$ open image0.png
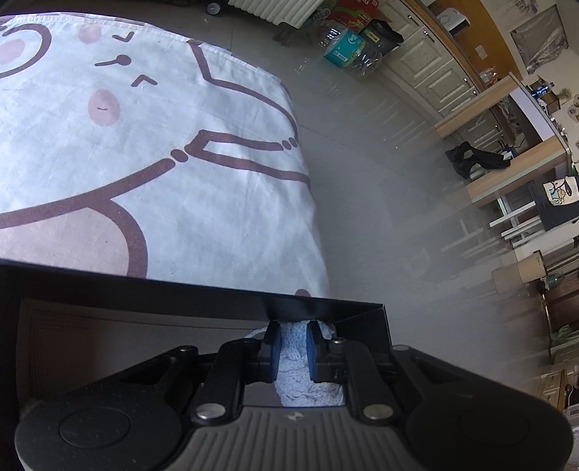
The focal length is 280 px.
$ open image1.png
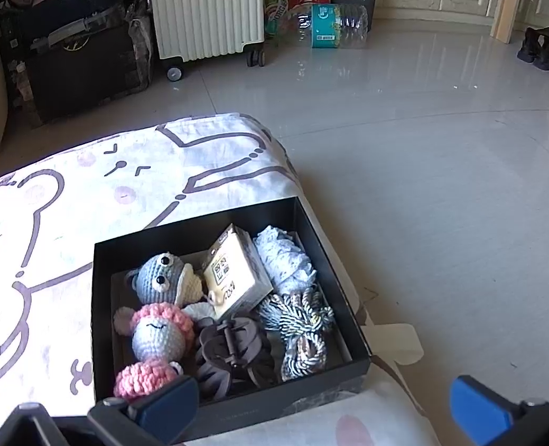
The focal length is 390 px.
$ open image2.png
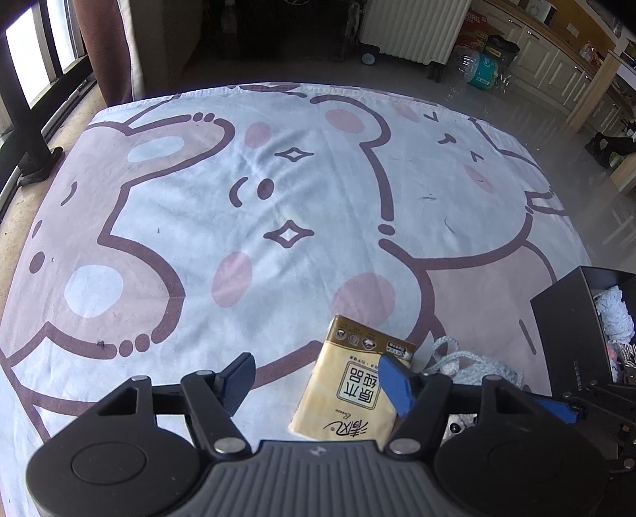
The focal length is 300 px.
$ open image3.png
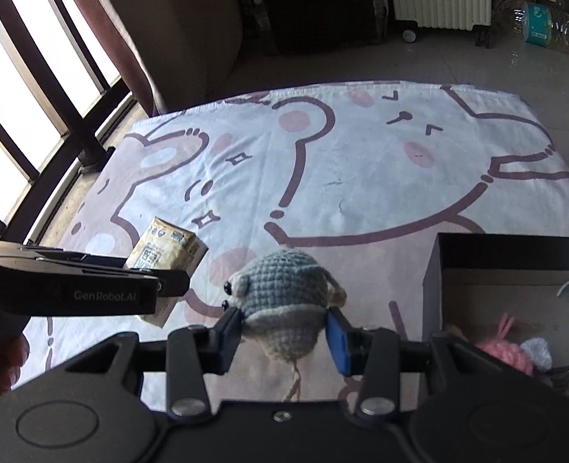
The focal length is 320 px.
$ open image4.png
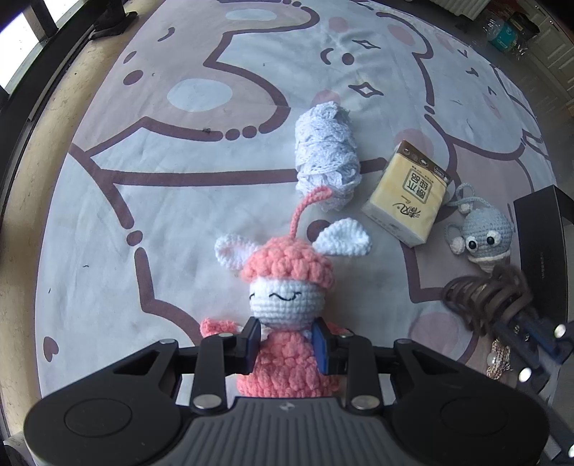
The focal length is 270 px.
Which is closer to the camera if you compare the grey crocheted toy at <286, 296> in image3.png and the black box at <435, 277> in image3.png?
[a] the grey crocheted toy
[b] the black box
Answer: a
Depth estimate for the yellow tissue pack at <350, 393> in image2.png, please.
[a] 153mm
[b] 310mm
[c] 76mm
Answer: a
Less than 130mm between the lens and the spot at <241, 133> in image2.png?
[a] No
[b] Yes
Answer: a
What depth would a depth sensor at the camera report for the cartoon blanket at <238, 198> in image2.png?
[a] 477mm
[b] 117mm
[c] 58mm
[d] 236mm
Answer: d
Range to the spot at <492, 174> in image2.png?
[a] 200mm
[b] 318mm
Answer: b
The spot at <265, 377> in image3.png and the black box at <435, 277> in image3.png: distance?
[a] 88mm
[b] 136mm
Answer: b
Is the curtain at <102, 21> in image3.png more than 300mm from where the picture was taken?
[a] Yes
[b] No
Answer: a
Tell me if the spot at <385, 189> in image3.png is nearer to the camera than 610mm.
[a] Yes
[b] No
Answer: a
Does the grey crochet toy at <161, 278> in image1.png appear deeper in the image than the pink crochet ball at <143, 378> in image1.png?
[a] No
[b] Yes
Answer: b
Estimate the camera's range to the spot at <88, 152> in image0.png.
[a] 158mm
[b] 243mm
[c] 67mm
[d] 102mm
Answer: a
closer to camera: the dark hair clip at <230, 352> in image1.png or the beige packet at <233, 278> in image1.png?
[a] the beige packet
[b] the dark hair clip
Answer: b
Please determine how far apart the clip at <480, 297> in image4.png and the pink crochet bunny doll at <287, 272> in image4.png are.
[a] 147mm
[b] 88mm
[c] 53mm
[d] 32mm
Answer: a
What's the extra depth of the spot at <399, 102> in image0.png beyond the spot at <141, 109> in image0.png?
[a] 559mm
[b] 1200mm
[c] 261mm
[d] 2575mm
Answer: b
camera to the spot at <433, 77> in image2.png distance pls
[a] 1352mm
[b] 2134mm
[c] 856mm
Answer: c
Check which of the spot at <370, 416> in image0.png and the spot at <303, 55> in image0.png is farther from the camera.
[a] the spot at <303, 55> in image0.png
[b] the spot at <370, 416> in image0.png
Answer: a
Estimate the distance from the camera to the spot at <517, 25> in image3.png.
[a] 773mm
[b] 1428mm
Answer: a
